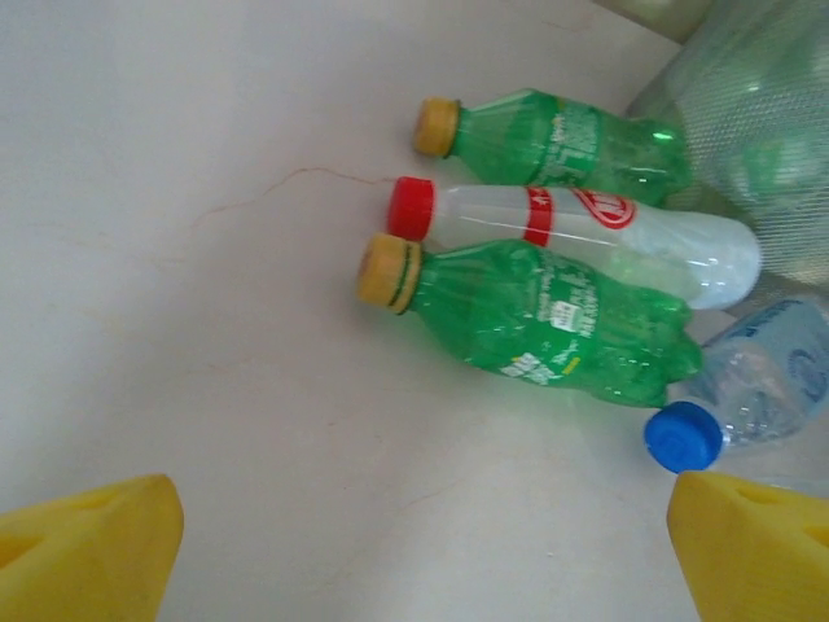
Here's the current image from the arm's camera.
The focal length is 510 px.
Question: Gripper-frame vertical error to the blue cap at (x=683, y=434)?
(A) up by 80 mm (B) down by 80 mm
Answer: (B)

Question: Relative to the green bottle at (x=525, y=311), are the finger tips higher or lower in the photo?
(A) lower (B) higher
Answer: (A)

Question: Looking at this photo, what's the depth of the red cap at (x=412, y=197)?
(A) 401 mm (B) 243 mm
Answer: (B)

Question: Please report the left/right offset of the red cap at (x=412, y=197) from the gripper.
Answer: Left by 4 mm.

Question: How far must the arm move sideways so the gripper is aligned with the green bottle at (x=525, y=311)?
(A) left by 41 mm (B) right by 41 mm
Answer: (B)

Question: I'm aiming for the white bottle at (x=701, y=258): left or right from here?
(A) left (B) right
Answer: (B)

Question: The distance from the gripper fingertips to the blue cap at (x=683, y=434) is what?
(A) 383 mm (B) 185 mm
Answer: (B)

